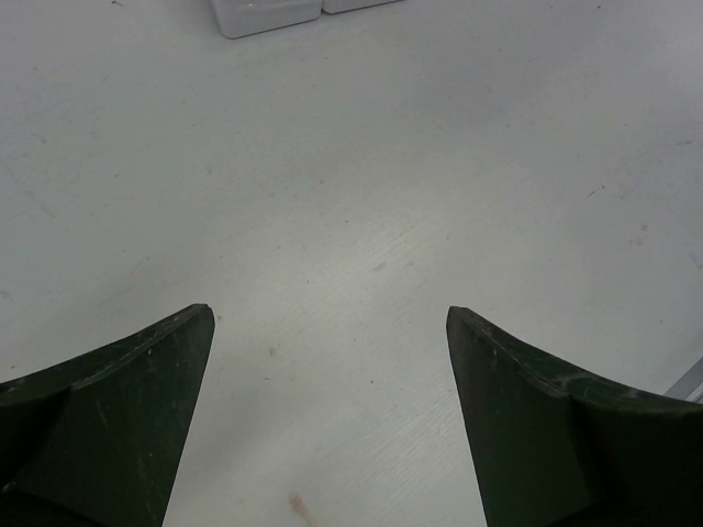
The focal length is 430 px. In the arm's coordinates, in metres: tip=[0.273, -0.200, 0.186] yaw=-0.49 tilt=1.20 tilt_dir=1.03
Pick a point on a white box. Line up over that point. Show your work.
White box: pixel (240, 17)
Going straight down, the gripper lands at: (307, 363)
Offset right in the image ≈ -0.065 m
Offset up in the image ≈ 0.276 m
Image right, in the arm's axes = (cos(yaw), sin(yaw)) = (cos(-0.49), sin(-0.49)) = (0.882, -0.471)
Image up, in the arm's axes = (-sin(yaw), cos(yaw)) = (0.471, 0.882)
Move = offset right × image right + offset up × image up = -0.065 × (0.882, -0.471) + 0.276 × (0.471, 0.882) = (0.073, 0.274) m
Goal = tip + move = (0.273, -0.200) + (0.073, 0.274) = (0.346, 0.074) m
Distance to move = √(0.073² + 0.274²) = 0.284 m
Lined up before the move (within 0.02 m)? 0.284 ≥ 0.02, so no
